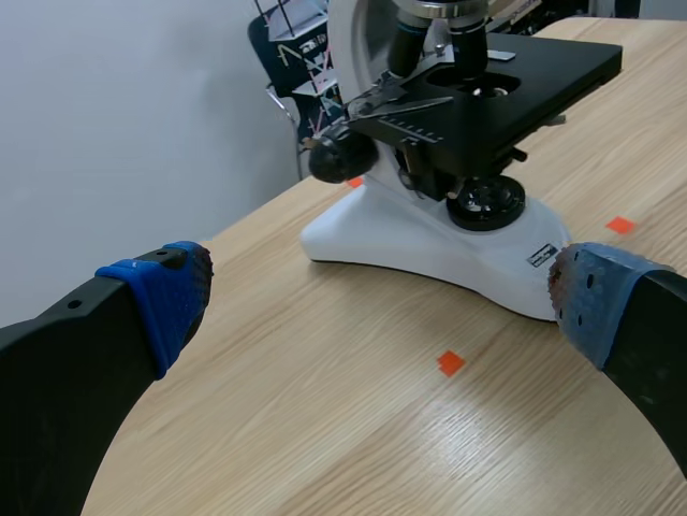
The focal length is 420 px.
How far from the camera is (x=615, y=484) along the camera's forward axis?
256 millimetres

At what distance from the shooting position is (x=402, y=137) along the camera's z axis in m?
0.274

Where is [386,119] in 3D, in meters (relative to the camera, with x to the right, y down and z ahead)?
(0.027, -0.099, 0.287)

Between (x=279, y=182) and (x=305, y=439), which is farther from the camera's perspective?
(x=279, y=182)

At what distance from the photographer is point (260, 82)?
1.456m

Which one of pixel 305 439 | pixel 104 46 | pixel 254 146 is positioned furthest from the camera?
pixel 254 146

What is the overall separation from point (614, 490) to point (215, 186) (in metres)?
1.390

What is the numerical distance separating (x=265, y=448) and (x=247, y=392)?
0.062m

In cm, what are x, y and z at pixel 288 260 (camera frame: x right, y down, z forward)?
(-7.1, -0.6, 51.4)

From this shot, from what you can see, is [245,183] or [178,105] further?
[245,183]

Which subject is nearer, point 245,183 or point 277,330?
point 277,330

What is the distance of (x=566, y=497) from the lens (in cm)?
25.9

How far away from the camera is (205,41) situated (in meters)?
1.284

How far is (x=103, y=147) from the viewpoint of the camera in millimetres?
1173

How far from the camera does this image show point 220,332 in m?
0.463

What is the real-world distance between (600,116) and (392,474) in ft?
1.622

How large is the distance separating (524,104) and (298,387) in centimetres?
28.6

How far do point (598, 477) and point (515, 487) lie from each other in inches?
1.97

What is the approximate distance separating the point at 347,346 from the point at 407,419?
0.307 ft

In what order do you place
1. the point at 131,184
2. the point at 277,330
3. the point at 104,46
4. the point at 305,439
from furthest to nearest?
the point at 131,184 > the point at 104,46 > the point at 277,330 > the point at 305,439

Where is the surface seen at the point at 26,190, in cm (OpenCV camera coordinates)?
(-82.7, -19.3, 107.6)

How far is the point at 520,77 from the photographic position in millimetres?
275

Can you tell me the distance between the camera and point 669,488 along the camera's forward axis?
0.811 feet
